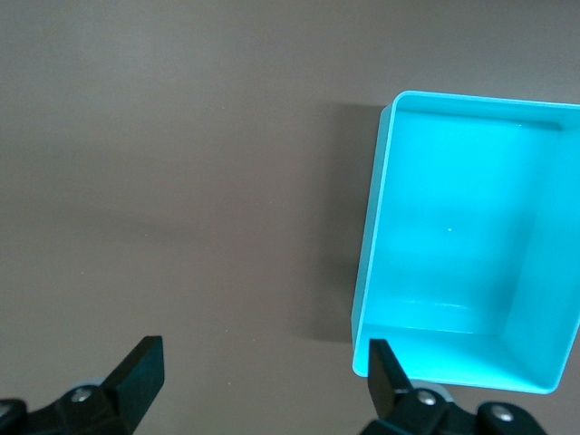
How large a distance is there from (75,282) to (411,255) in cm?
48.0

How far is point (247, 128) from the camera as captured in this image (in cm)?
43.7

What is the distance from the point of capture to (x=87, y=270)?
1.642 ft

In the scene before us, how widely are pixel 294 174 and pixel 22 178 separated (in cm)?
36.7

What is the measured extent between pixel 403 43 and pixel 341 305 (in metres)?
0.345

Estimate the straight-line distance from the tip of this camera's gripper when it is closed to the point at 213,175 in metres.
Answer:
0.326

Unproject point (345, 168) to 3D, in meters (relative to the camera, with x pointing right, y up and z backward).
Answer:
(0.068, 0.064, -0.445)

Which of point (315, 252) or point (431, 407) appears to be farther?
point (315, 252)

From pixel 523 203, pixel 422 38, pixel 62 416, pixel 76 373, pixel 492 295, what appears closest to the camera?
pixel 62 416

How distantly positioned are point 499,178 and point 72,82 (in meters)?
0.547

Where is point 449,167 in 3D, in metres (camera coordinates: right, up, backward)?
(0.198, 0.065, -0.438)

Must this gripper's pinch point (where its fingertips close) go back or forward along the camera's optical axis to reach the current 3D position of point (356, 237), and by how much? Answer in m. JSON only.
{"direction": "forward", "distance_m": 0.305}

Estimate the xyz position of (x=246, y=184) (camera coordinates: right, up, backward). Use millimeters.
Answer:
(-59, 45, -456)

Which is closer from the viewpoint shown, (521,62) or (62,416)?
(62,416)

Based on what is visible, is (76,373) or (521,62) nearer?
(521,62)

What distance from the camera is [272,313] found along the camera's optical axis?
0.506 meters

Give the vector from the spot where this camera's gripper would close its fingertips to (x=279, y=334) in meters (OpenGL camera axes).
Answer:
(-0.008, -0.111, -0.352)

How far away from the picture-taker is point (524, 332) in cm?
45.4

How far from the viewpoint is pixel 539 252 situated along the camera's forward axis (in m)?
0.439

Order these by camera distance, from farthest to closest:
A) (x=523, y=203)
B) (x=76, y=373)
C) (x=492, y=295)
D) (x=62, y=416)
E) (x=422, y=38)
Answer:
(x=76, y=373) → (x=492, y=295) → (x=523, y=203) → (x=422, y=38) → (x=62, y=416)

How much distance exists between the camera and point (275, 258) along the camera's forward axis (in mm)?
483

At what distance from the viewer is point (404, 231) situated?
46.4 cm

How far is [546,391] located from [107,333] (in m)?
0.591

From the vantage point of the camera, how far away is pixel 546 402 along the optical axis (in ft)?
1.725

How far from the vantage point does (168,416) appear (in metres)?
0.568

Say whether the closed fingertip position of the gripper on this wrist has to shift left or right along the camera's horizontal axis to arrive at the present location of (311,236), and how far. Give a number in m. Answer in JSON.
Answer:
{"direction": "right", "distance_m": 0.036}

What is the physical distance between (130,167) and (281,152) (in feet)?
0.654
